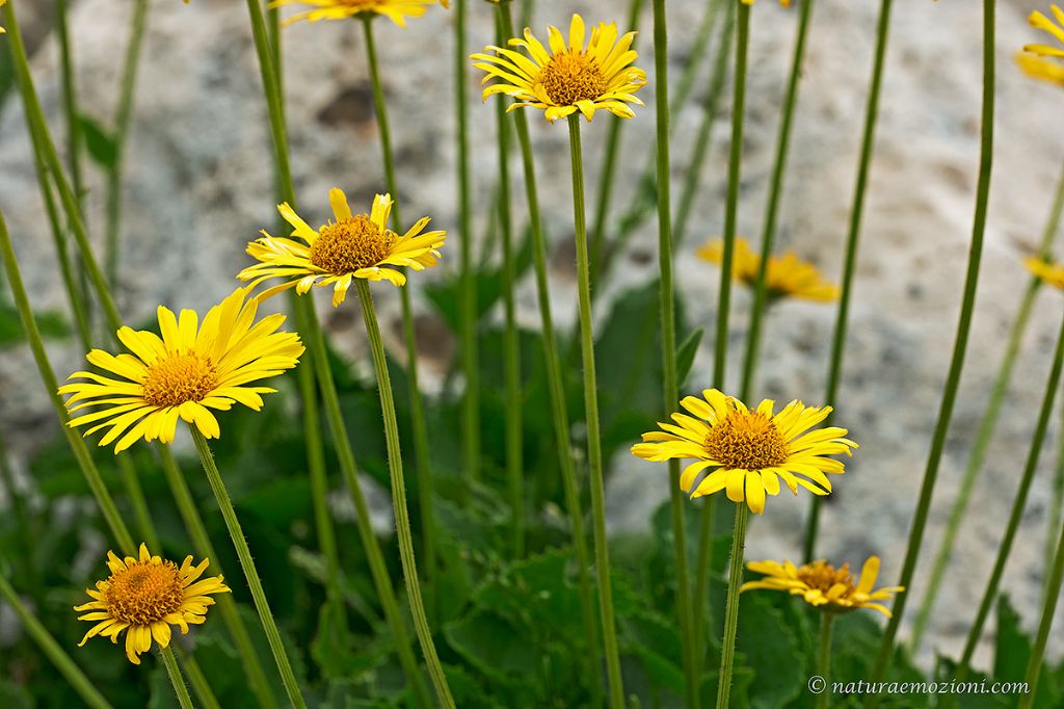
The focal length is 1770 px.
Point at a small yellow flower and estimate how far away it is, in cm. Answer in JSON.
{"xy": [182, 372], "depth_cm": 34.3}
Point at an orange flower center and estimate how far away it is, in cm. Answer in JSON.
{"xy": [746, 442], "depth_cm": 33.8}
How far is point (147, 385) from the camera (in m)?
0.345
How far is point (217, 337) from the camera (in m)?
0.353
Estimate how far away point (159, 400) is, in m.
0.341
